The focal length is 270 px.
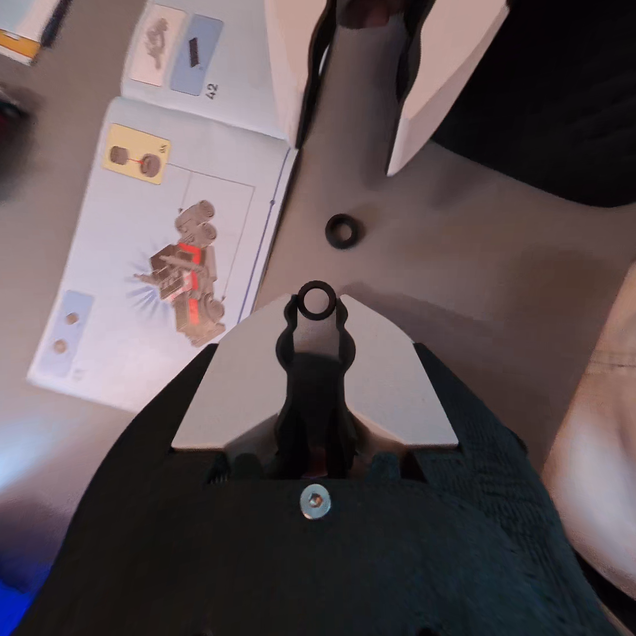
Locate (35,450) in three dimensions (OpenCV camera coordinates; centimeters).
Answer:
(-18.3, 8.6, 17.4)

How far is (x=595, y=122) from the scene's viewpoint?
0.507 ft

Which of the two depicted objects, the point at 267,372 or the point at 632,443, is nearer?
the point at 267,372

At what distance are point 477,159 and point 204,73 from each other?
0.19 m

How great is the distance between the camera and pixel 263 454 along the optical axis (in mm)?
71

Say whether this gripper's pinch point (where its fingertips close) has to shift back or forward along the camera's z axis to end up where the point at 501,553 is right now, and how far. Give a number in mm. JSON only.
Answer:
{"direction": "back", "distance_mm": 101}

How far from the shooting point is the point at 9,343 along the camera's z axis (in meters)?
0.18

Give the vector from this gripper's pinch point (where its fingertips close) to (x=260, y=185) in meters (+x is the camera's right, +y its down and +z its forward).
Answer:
(-0.037, -0.078, 0.033)

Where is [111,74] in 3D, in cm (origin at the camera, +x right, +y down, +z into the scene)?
(-14.0, -16.5, 18.1)

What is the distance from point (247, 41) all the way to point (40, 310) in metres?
0.23

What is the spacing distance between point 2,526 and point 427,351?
0.28 metres

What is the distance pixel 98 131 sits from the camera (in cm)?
18.0

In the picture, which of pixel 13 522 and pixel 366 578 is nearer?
pixel 366 578

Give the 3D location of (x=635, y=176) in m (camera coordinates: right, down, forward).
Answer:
(0.185, -0.082, 0.155)

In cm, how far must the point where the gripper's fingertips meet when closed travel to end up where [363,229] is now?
6.6

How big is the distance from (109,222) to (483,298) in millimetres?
251

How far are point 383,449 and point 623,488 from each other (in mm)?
190

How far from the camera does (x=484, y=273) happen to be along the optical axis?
0.570ft

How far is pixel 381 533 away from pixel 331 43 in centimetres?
25.8

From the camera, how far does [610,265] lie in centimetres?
17.2

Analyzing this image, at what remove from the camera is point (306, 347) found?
0.17 m

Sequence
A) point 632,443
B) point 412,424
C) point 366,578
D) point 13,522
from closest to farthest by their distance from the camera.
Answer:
point 366,578
point 412,424
point 632,443
point 13,522

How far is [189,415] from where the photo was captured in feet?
0.23

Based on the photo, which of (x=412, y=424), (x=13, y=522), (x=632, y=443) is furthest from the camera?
(x=13, y=522)

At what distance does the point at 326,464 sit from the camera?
0.509 feet

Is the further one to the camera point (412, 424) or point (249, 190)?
point (249, 190)

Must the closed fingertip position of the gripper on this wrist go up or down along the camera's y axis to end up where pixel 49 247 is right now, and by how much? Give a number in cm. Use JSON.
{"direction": "up", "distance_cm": 3.7}
